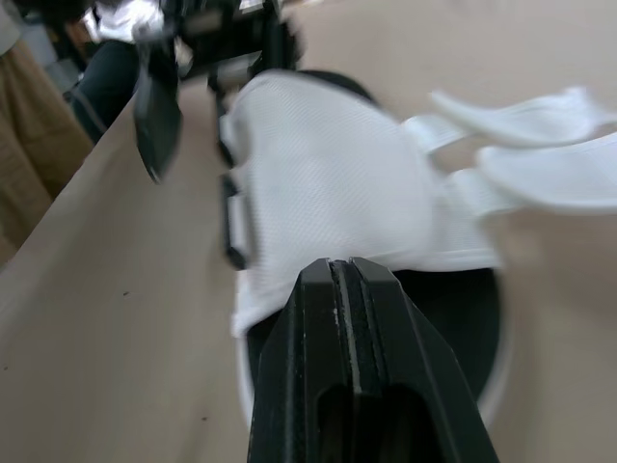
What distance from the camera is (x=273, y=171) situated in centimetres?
13.4

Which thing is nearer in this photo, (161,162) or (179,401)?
(179,401)

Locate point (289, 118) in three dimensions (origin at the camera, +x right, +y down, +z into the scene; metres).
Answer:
(-0.008, -0.046, 0.147)

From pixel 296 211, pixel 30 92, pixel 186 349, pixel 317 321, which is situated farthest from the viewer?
pixel 30 92

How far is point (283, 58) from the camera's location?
192 mm

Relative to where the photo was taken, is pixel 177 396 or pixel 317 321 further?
pixel 177 396

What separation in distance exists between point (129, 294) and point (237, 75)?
0.13 m

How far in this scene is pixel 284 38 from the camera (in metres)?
0.20

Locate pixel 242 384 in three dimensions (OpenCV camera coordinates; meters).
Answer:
(-0.023, 0.052, 0.132)

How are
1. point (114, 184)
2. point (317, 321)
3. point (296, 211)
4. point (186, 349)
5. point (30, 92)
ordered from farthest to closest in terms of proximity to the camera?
point (30, 92) > point (114, 184) > point (186, 349) > point (296, 211) > point (317, 321)

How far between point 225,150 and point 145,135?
0.03 m

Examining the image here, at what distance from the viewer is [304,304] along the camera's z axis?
6.8 centimetres

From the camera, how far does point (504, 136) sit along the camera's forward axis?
17.7 centimetres

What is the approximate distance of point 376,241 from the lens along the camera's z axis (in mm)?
117

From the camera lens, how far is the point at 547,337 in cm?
13.3

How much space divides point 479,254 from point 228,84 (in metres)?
0.16

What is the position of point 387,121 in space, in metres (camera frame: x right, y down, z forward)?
(0.032, -0.047, 0.156)

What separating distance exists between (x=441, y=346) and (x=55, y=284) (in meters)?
0.18

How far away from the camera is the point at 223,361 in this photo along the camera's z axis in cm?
13.9

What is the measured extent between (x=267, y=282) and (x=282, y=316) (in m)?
0.04

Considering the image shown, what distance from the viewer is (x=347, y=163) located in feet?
0.45

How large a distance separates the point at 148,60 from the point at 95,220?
91 millimetres

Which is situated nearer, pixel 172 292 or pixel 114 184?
pixel 172 292
